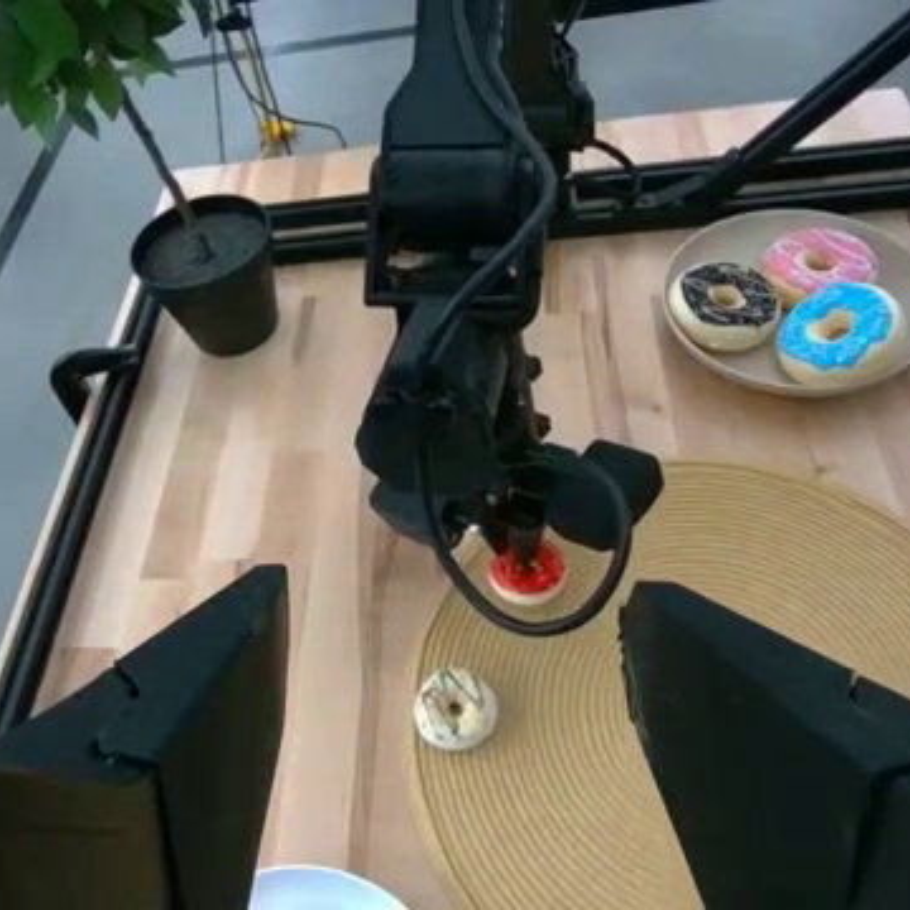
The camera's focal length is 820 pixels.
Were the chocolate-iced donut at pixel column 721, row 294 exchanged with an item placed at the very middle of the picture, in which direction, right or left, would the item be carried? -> Right.
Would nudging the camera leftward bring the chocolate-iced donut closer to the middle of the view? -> No.
